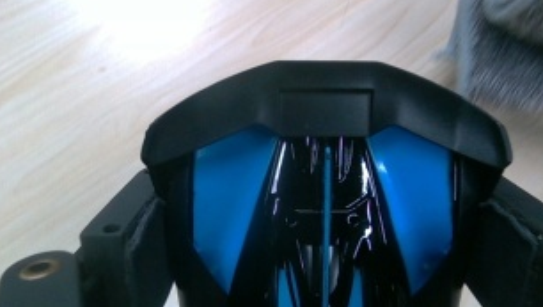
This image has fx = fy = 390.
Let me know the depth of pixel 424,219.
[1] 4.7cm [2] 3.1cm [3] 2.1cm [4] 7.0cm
[4]
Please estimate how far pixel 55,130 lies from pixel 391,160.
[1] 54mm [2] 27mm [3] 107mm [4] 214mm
[4]
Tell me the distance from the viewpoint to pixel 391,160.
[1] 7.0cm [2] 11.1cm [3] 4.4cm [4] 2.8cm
[1]
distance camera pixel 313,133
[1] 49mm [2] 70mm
[2]
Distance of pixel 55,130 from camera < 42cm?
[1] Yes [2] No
[1]
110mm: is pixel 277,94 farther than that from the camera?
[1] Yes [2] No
[2]
